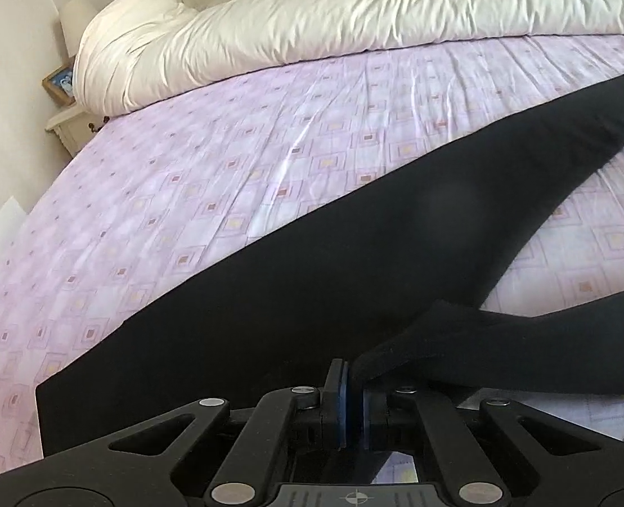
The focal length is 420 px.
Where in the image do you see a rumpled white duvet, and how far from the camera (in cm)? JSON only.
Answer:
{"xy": [388, 22], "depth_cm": 66.5}

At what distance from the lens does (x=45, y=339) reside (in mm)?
377

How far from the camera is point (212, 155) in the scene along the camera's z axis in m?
0.558

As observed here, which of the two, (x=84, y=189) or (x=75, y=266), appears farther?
(x=84, y=189)

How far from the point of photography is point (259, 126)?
0.583 metres

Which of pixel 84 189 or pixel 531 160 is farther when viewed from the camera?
pixel 84 189

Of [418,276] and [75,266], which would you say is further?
[75,266]

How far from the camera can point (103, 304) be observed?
0.393 meters

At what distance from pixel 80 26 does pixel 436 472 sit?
5.963 feet

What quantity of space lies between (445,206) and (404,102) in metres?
0.242

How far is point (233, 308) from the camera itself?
0.317 m

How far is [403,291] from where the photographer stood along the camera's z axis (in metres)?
0.293

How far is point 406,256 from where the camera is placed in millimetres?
315

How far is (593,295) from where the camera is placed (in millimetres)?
247

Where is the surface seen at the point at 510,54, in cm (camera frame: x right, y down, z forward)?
(31.7, -33.7, 59.3)

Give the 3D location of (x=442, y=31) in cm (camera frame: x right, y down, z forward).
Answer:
(22.0, -40.0, 65.5)

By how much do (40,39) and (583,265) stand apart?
1.952 metres

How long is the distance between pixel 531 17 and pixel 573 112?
323 millimetres
